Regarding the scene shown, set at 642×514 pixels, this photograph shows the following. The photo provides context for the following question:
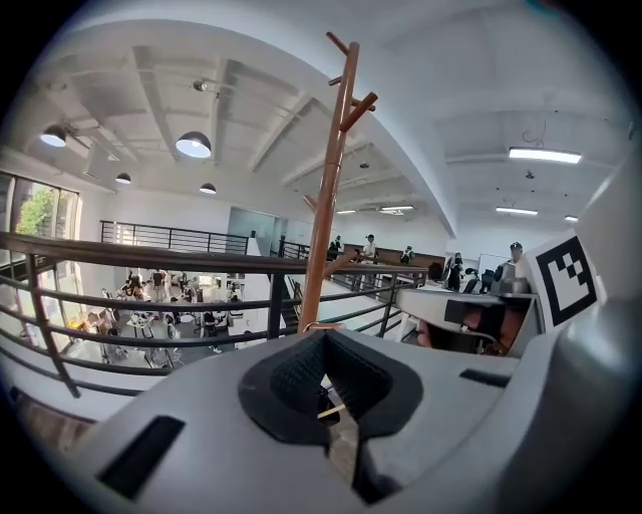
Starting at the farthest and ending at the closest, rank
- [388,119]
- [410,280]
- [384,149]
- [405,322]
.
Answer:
1. [410,280]
2. [405,322]
3. [384,149]
4. [388,119]

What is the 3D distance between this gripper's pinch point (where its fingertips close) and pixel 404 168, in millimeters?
2079

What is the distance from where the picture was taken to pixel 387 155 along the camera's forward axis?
4.627ft

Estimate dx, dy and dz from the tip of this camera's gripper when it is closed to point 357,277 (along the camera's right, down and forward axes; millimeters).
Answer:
(871, 494, 3644)

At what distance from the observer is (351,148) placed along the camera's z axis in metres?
3.250

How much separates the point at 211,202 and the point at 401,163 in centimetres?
586.9

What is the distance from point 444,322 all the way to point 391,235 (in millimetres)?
6760

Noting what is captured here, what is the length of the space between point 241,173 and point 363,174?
173.53 inches

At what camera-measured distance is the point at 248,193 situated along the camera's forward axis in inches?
206.14

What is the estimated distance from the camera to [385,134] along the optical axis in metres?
1.102

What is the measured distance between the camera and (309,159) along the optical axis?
4.354 metres

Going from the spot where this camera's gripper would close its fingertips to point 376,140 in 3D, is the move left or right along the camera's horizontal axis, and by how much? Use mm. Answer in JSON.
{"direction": "right", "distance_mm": 513}

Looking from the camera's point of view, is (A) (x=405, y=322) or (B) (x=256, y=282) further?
(B) (x=256, y=282)

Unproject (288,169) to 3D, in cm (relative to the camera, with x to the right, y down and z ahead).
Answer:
(-126.6, -320.3, 508.8)

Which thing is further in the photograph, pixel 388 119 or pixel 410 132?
pixel 410 132

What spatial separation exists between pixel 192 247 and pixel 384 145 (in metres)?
6.129

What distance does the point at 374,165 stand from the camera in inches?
151.51

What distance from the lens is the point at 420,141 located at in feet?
5.069

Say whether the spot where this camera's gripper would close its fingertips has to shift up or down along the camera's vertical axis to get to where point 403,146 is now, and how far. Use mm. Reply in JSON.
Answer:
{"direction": "up", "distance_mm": 1191}

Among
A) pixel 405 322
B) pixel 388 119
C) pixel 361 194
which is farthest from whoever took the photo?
pixel 361 194

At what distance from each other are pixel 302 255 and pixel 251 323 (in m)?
3.166

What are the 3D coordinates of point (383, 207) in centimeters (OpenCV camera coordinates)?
(251.0, -200.7, 586.2)

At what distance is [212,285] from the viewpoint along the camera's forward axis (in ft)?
15.834

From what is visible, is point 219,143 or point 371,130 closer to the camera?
point 371,130

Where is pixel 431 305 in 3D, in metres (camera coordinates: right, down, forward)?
(0.093, 0.043, 0.110)

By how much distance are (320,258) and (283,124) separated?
4.028 metres

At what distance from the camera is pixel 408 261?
201.01 inches
